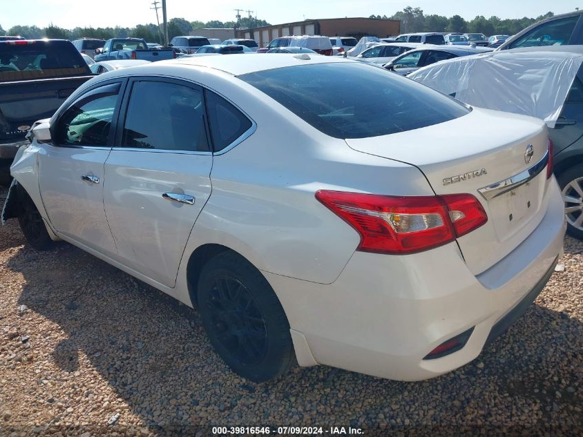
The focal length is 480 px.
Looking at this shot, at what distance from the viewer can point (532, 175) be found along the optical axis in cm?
233

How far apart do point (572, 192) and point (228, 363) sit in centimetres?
333

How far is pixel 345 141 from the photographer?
2153 mm

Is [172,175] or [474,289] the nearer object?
[474,289]

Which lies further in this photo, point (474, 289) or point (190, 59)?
point (190, 59)

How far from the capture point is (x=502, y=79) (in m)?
5.05

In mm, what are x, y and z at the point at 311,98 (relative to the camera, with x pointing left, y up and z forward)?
(-108, 638, 2527)

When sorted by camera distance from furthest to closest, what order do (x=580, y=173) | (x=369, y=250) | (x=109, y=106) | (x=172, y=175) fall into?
1. (x=580, y=173)
2. (x=109, y=106)
3. (x=172, y=175)
4. (x=369, y=250)

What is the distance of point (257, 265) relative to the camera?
223cm

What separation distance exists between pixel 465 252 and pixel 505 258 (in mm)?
366

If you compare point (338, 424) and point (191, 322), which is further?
point (191, 322)

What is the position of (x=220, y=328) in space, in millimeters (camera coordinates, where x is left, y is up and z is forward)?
(409, -632, 2722)

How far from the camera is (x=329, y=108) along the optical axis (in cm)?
247

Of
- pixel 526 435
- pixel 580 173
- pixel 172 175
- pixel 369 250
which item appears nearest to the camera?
pixel 369 250

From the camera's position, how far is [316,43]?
79.5 feet

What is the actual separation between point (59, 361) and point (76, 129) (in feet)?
5.64

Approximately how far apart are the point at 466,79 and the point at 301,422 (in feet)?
14.4

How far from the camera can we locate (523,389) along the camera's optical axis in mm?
2472

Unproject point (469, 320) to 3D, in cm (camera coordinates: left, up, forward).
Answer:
(-73, -42, 196)

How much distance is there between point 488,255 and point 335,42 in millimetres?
29872

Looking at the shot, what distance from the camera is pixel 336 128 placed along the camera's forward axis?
226 centimetres

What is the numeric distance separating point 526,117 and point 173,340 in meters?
2.61

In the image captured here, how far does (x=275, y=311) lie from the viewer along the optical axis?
2.28m
